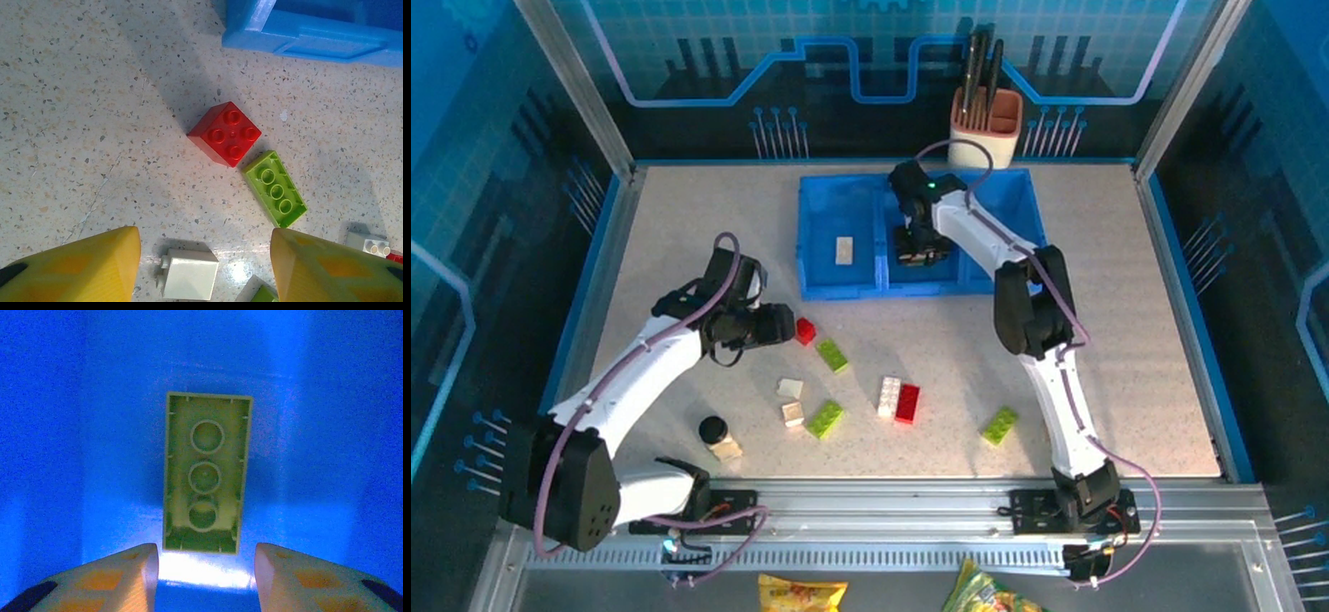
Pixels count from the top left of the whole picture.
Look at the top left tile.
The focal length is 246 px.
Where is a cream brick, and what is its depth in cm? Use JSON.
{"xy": [189, 273], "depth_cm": 18.3}
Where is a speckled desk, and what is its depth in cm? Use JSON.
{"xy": [75, 94], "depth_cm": 16.7}
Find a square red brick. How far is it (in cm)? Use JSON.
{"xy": [227, 133], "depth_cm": 15.9}
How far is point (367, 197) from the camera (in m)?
0.25
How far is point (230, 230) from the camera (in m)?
0.21
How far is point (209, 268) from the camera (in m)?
0.19
